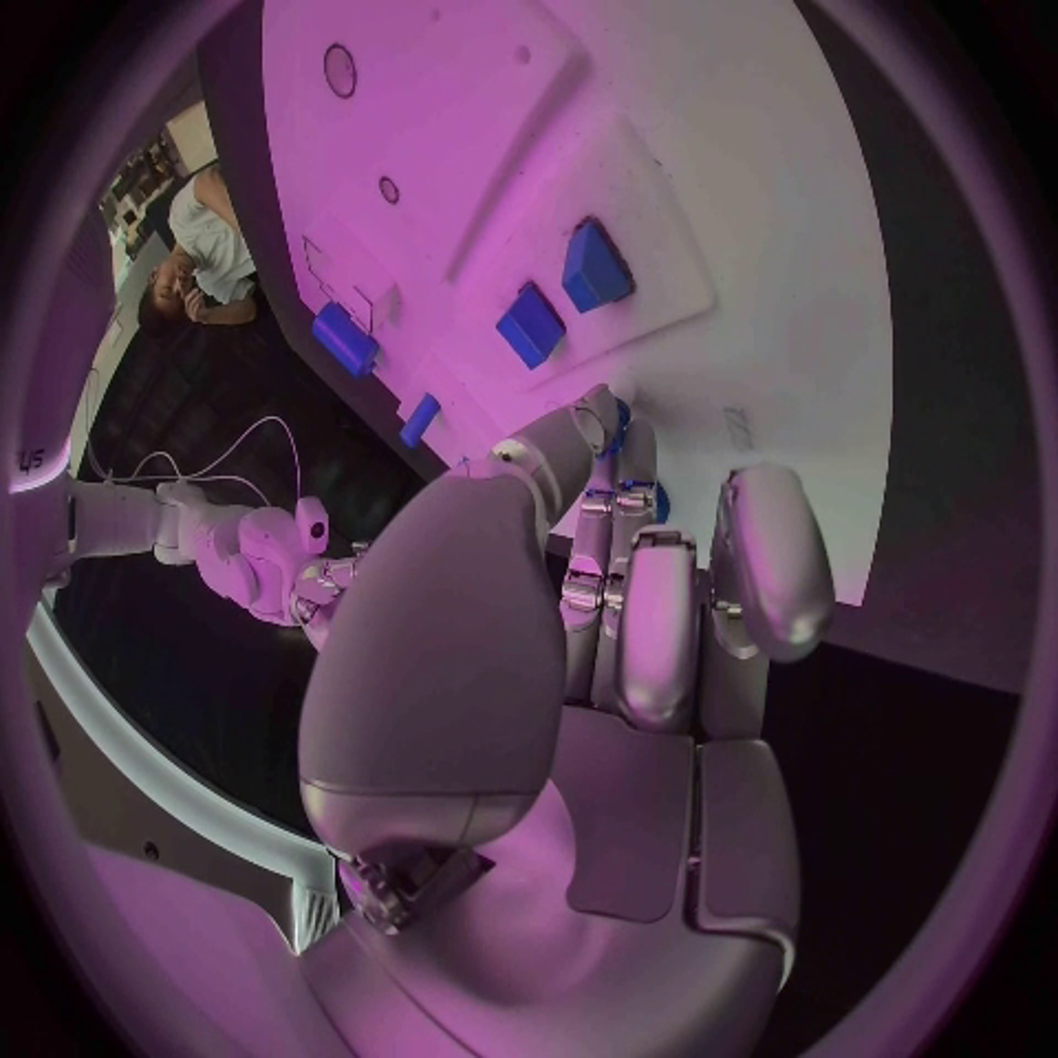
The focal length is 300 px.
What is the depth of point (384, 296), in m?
0.155
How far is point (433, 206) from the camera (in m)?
0.091
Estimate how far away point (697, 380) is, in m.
0.103
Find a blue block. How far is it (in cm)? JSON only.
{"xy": [530, 325], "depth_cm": 10.5}
